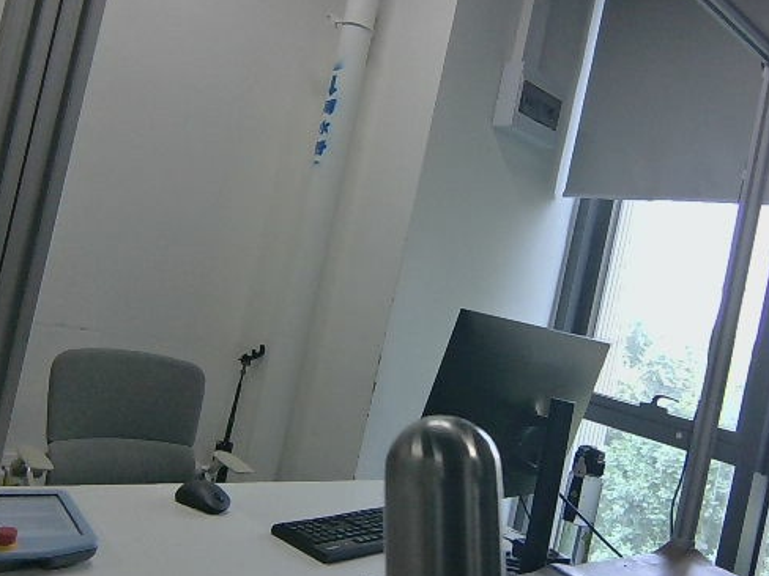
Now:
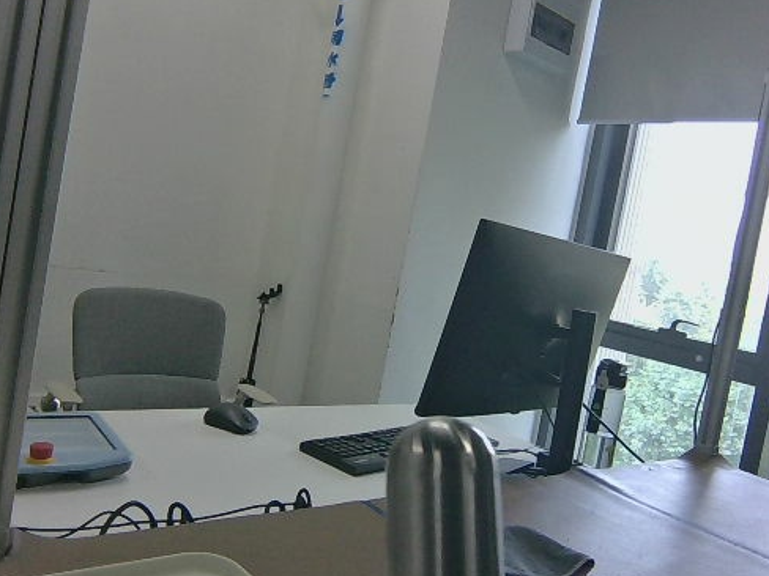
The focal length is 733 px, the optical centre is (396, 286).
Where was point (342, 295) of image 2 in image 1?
[324, 359]
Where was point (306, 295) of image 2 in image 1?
[288, 358]
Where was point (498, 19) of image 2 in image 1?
[487, 95]
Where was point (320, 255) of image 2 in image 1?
[304, 319]
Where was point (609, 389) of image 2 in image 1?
[586, 476]
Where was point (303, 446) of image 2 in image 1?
[275, 529]
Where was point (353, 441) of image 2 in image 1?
[327, 524]
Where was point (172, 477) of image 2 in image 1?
[139, 564]
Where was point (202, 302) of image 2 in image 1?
[182, 366]
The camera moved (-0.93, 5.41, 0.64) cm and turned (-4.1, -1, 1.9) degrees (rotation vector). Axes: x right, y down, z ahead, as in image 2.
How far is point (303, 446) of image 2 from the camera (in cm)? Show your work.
Same point in image 1: (275, 529)
Lens distortion: small
Corrected for the turn = (275, 529) rotated by (4.1, 1, -1.9) degrees = (298, 475)
Parallax in y = 475 - 446 = 29 px
Pixels from centre = 475 - 286 = 189 px
Depth = (focal length · move down - pixels from centre · move ahead) / parallax = (733 · 5.41 - 189 · 0.64) / 29 = (3965.53 - 120.96) / 29 = 3844.57 / 29 = 132.6 cm
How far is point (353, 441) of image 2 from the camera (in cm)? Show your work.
Same point in image 1: (327, 524)
Lens distortion: small
Corrected for the turn = (327, 524) rotated by (4.1, 1, -1.9) degrees = (348, 469)
Parallax in y = 469 - 441 = 28 px
Pixels from centre = 469 - 286 = 183 px
Depth = (focal length · move down - pixels from centre · move ahead) / parallax = (733 · 5.41 - 183 · 0.64) / 28 = (3965.53 - 117.12) / 28 = 3848.41 / 28 = 137.4 cm
